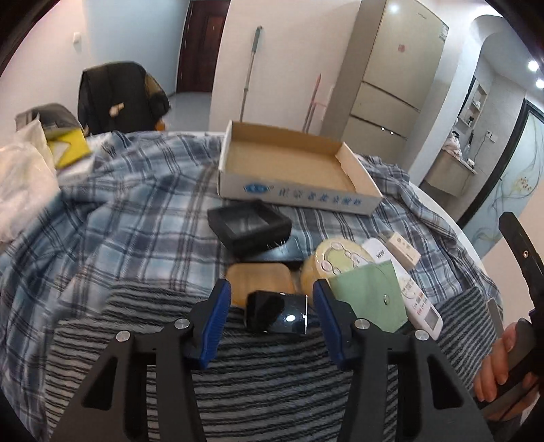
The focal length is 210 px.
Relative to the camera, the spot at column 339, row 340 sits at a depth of 68 mm.
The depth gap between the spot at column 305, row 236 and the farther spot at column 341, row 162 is 149 mm.
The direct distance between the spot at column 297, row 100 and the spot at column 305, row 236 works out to 1586 mm.
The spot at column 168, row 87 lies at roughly 2834 mm from the camera.
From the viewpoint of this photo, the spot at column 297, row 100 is 1441 mm away.
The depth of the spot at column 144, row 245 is 194 mm.
